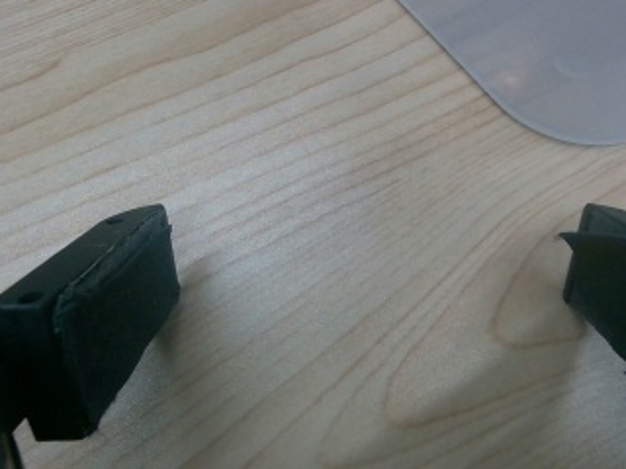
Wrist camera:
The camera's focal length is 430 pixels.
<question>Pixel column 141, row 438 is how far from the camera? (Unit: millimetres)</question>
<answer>90 mm</answer>
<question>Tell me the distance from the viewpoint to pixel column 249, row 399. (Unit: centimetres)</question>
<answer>9 cm</answer>
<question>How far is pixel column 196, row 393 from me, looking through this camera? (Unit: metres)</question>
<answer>0.09 m</answer>
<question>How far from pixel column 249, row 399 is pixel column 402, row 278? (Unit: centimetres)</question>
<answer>4 cm</answer>
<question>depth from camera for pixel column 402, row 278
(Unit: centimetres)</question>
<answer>10 cm</answer>
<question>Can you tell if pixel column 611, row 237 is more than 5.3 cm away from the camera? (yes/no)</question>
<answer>yes</answer>
